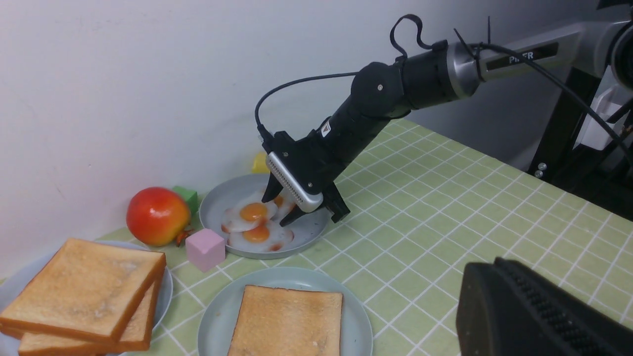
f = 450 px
Hey, how wide's the pink block seen at x=205, y=243?
a: 51mm
b: 81mm
c: 129mm
a
